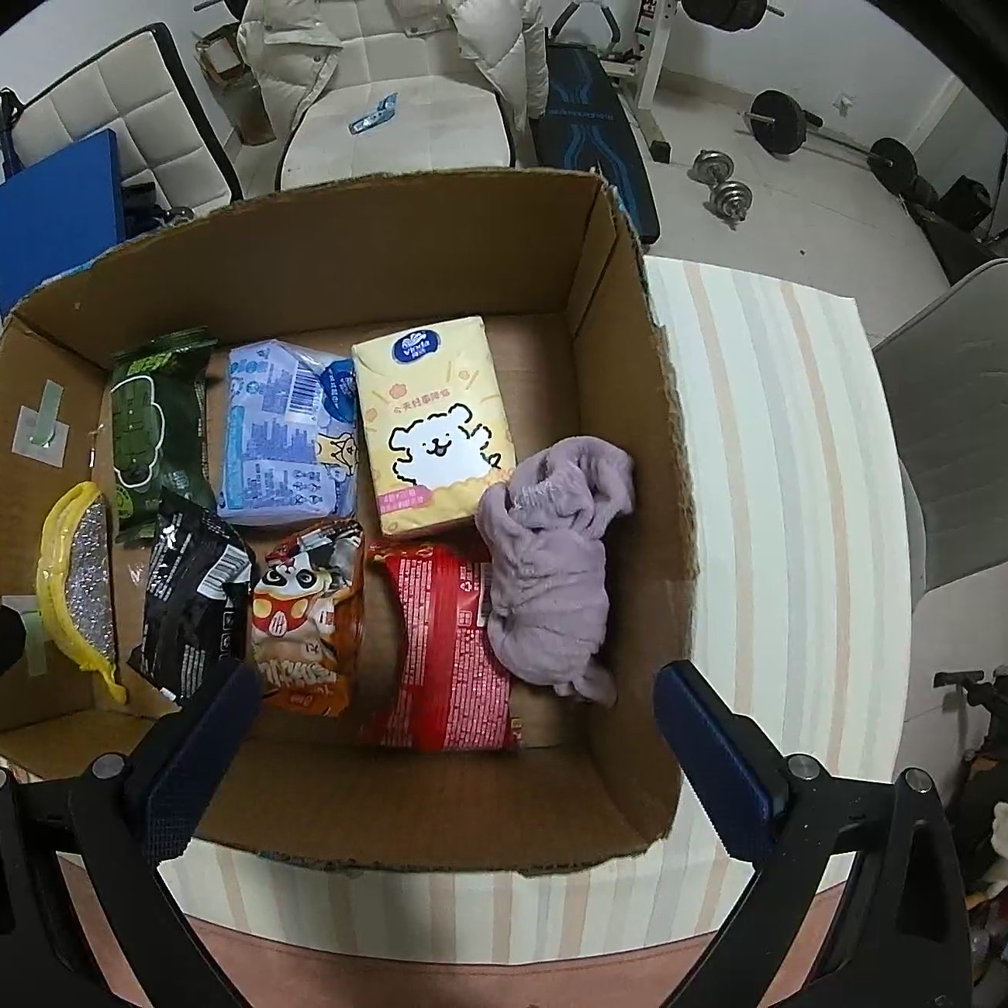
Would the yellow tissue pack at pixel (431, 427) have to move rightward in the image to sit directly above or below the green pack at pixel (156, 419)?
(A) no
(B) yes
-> A
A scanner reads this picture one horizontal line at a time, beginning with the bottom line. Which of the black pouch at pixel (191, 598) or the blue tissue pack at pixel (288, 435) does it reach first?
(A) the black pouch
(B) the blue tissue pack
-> A
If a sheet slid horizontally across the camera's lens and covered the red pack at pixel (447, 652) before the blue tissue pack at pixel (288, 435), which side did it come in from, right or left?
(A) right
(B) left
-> A
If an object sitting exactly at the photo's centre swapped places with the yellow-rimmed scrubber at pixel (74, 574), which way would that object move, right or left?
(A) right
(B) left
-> B
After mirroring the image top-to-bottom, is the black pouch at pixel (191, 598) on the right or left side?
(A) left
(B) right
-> A
